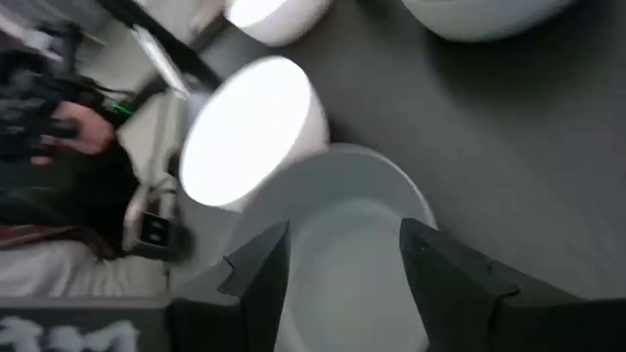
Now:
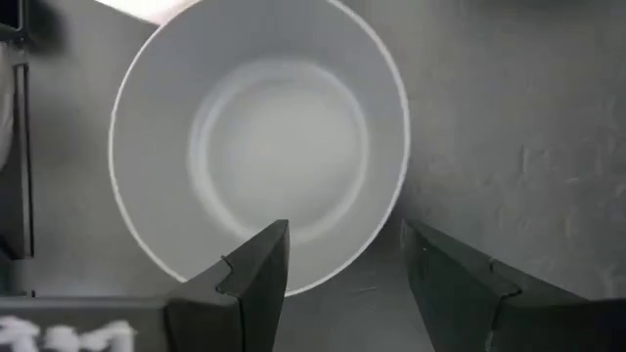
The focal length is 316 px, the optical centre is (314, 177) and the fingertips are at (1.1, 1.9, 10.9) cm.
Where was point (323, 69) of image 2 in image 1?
[373, 202]
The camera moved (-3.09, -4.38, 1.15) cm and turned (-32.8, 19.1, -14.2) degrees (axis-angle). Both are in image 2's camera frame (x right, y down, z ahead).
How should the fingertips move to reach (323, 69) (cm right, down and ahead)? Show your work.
Match in image 1: (373, 202)
Lens distortion: small
Corrected for the turn = (373, 202) rotated by (32.8, -19.1, 14.2) degrees = (282, 10)
Shift in y = 10 - 69 = -59 px
Pixels from centre = 10 - 177 = -167 px
Depth = (focal length * move down - pixels from centre * move ahead) / shift = (316 * (-4.38) - (-167) * 1.15) / (-59) = (-1384.08 - (-192.05)) / (-59) = -1192.03 / (-59) = 20.2 cm
Right of the camera = (x - centre x) * depth / focal length = (323 - 314) * 20.2 / 316 = 0.6 cm
Down from the camera = (y - centre y) * depth / focal length = (69 - 177) * 20.2 / 316 = -6.9 cm
Offset = (right, down, depth) - fingertips = (0.6, -6.9, 20.2) - (1.1, 1.9, 10.9) = (-0.5, -8.8, 9.3) cm
Would closing now pinch that exact spot? no
